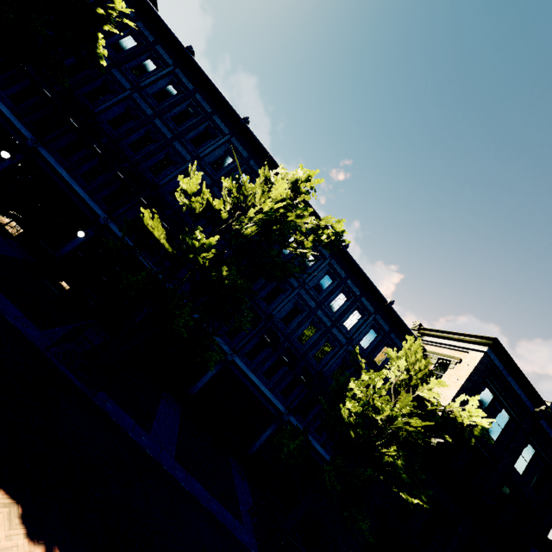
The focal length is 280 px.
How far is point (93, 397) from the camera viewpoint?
28.0 feet

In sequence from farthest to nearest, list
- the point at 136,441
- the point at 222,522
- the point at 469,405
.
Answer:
the point at 469,405 > the point at 222,522 > the point at 136,441

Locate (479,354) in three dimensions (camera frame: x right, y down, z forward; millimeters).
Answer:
(11901, 4574, 16172)

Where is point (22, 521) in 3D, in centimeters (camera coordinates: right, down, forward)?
(-416, 403, 453)

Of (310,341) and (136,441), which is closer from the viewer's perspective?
(136,441)

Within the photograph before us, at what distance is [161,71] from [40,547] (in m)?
20.4

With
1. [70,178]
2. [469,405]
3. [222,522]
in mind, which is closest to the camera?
[222,522]

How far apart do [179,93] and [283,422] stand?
20.6 m

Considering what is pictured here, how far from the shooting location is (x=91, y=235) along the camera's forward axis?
1456 cm

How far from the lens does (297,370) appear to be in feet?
56.4

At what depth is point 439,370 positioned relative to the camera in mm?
17656

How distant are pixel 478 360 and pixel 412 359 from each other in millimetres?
6823

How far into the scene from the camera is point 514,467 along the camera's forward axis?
53.9ft

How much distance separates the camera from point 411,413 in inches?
442

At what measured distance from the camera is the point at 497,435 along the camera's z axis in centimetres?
1627

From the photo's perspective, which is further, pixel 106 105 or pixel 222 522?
pixel 106 105

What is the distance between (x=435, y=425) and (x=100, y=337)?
48.6 feet

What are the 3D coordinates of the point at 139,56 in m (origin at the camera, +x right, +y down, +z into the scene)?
(-7.95, -12.76, 16.05)

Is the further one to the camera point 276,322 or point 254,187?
point 276,322

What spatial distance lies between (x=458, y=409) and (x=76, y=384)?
13178mm

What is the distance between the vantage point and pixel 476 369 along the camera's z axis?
15.7 meters

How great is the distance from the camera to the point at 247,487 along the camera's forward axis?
13.6 m

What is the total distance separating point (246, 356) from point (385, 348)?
32.1 feet
